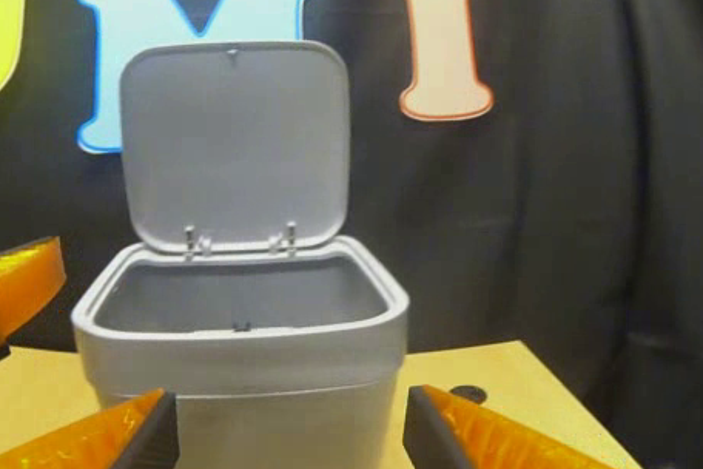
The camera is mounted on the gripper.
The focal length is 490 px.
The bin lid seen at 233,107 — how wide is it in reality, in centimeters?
19.9 centimeters.
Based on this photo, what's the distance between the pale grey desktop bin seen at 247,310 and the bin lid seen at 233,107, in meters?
0.207 meters.
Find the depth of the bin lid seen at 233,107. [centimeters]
40.9 centimeters.
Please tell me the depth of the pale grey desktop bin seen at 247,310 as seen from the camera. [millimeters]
437 millimeters.
